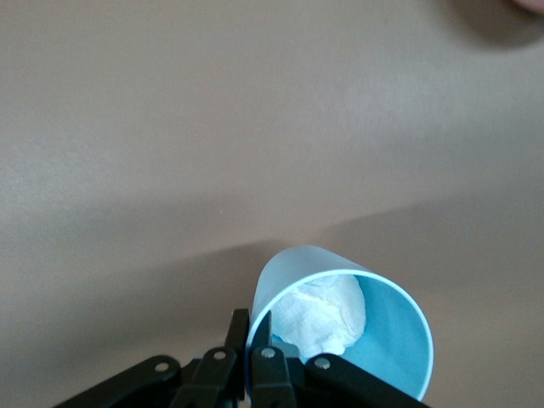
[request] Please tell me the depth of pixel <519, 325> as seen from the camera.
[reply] 29.2 cm
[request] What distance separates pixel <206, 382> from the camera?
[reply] 9.6 cm
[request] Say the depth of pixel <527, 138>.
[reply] 27.0 cm
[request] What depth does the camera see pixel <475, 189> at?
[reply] 27.4 cm
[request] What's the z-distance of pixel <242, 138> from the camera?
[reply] 26.1 cm
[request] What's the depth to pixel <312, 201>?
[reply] 27.0 cm
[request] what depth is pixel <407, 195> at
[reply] 27.2 cm
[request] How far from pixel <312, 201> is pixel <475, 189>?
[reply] 13.8 cm
